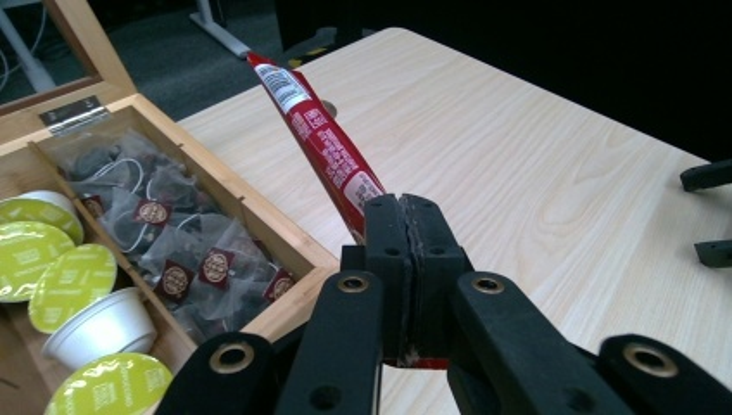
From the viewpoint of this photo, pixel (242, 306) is 203mm away.
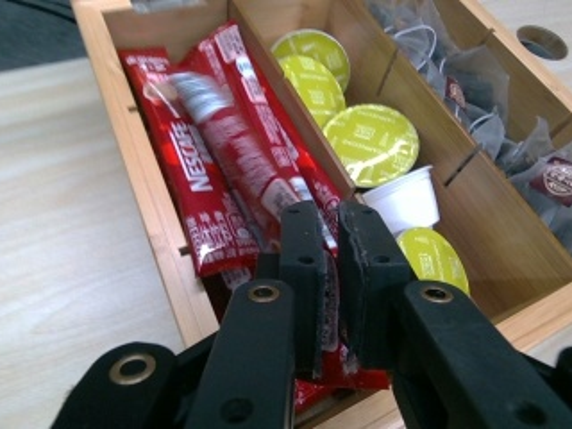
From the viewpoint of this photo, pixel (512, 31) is 366mm away.
